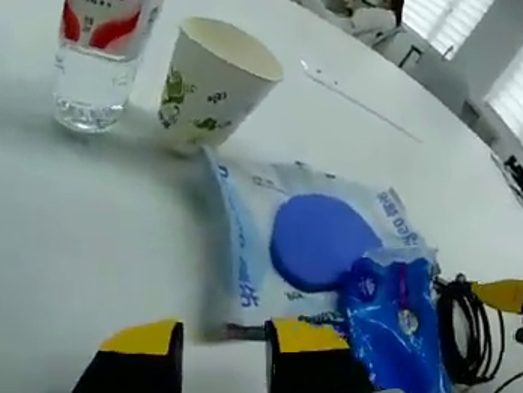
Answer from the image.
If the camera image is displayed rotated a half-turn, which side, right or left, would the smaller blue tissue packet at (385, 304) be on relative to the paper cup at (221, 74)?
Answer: left
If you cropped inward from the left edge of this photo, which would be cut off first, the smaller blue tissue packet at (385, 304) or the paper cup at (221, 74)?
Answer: the paper cup
